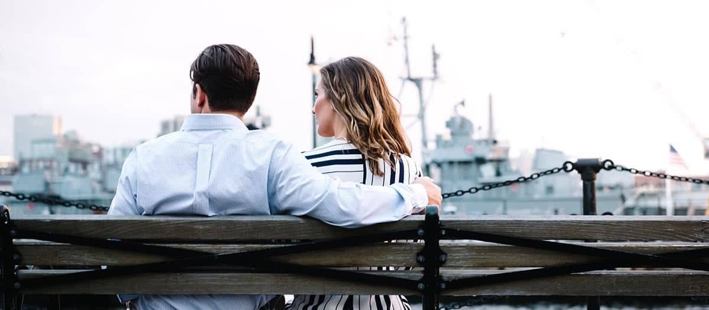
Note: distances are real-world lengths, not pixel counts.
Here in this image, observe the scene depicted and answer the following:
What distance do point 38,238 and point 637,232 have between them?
7.18 ft

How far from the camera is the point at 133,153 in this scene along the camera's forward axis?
252cm

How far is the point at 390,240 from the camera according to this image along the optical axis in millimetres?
2332

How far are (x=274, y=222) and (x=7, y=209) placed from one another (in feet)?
3.34

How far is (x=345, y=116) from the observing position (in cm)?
281

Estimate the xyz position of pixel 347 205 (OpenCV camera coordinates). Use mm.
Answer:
(-26, 177, 2270)

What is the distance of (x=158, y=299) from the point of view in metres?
2.51

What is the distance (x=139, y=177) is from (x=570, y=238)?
1597 millimetres

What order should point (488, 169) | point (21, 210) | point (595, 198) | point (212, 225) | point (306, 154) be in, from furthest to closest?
1. point (21, 210)
2. point (488, 169)
3. point (595, 198)
4. point (306, 154)
5. point (212, 225)

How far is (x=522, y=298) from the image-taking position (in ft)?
55.6

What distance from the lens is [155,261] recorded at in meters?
2.39

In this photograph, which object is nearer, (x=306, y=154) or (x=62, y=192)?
(x=306, y=154)

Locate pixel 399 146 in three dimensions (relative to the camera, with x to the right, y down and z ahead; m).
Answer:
(0.20, -0.04, 2.89)

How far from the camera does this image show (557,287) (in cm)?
237

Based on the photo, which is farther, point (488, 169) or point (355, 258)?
point (488, 169)

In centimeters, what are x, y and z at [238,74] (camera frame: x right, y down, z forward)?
(-44, -31, 243)

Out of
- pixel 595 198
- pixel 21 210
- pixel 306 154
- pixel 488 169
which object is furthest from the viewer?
pixel 21 210

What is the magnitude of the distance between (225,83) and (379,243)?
84cm

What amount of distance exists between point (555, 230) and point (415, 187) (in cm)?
53

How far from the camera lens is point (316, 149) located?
2797 millimetres

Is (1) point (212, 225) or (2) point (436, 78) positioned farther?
(2) point (436, 78)

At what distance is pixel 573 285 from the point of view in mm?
2363

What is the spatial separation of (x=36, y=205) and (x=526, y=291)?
44025 mm
